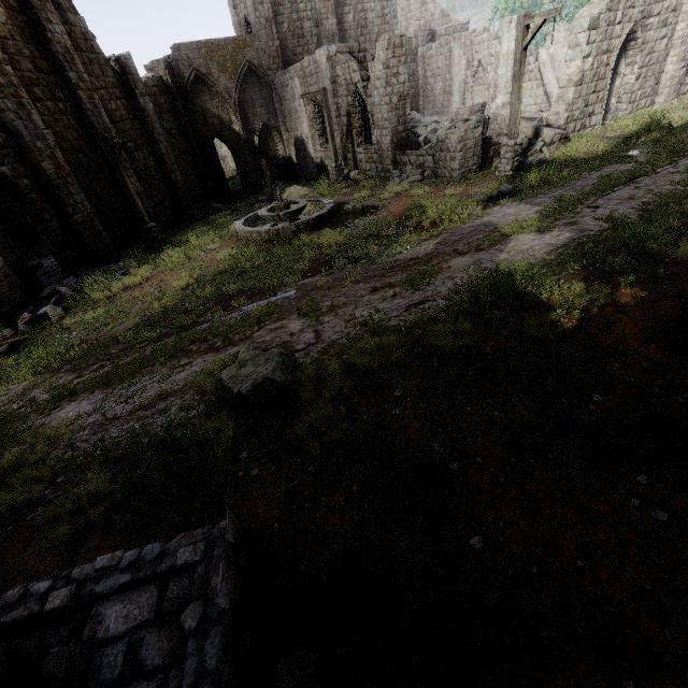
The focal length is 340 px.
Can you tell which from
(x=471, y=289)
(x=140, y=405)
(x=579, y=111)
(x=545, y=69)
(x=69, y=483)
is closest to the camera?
(x=69, y=483)

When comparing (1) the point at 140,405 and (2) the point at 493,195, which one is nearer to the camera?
(1) the point at 140,405

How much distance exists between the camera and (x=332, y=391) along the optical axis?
5.43 m

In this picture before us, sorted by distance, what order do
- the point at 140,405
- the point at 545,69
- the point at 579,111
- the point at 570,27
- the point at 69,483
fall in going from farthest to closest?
1. the point at 570,27
2. the point at 545,69
3. the point at 579,111
4. the point at 140,405
5. the point at 69,483

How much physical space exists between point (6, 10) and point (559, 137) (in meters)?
22.9

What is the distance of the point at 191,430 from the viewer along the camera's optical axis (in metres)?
5.23

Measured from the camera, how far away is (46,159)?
43.6ft

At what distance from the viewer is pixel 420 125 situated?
997 inches

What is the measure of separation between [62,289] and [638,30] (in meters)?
26.9

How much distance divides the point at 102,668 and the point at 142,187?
22.3m

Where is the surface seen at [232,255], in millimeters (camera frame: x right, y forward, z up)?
(-4051, 12523, 3229)

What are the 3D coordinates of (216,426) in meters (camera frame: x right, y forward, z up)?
(-2.04, 5.50, -1.31)

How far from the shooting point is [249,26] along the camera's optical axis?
2725cm

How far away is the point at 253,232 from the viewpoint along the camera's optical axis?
13.1 metres

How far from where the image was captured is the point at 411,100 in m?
32.6

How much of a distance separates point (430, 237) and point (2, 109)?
15482 millimetres

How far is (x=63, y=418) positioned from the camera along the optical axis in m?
6.57

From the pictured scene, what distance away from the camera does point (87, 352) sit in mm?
8648

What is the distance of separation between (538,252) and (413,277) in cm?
287

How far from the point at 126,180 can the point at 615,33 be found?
22593mm

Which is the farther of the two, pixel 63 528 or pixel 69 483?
pixel 69 483

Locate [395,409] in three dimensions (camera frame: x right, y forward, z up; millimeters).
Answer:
(769, 5180, -979)

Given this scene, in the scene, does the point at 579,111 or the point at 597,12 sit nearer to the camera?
the point at 597,12
